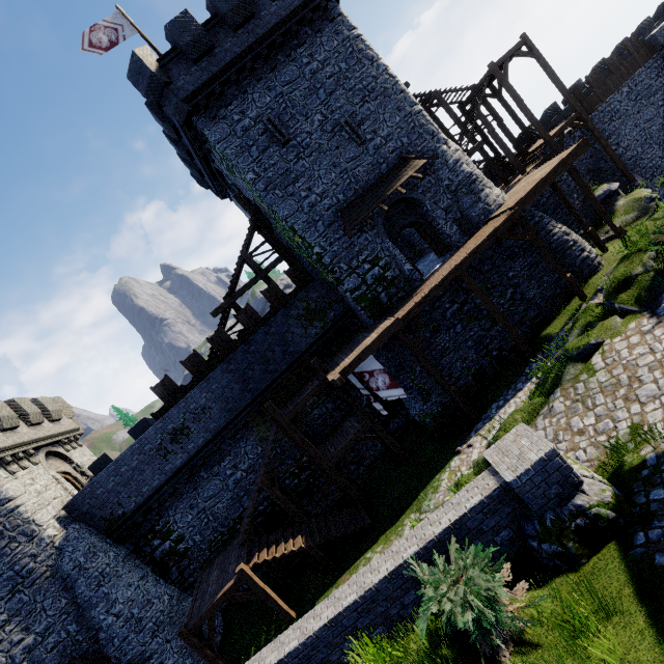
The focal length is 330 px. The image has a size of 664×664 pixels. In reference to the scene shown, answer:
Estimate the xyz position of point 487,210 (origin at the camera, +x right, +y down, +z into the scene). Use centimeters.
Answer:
(833, -655, 1783)

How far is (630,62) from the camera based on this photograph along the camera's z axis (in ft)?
76.5

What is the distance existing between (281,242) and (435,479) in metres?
15.5

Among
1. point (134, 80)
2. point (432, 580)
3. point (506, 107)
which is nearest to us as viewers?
point (432, 580)

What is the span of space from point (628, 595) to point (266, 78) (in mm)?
21754

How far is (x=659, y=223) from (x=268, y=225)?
18.1 m

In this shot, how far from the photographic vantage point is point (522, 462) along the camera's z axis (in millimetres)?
5758

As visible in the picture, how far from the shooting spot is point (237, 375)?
720 inches

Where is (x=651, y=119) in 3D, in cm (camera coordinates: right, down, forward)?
(2272, -1511, 2364)

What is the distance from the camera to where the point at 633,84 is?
2342cm

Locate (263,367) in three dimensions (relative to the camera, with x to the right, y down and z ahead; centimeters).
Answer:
(-386, 200, 1856)

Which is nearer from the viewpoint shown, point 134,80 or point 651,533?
point 651,533

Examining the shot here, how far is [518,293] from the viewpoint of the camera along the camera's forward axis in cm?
1783

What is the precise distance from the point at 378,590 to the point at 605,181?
29.0 m

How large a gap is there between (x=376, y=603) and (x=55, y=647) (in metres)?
17.5

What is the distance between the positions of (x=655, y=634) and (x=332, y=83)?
70.3ft

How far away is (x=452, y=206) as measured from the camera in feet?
59.5

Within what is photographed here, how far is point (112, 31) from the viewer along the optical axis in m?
16.9

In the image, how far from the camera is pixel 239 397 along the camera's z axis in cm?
1825

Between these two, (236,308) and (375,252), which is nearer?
(375,252)

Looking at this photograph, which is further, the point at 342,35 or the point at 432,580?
the point at 342,35

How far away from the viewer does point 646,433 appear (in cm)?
637

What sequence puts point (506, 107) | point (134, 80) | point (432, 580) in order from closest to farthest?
point (432, 580)
point (134, 80)
point (506, 107)
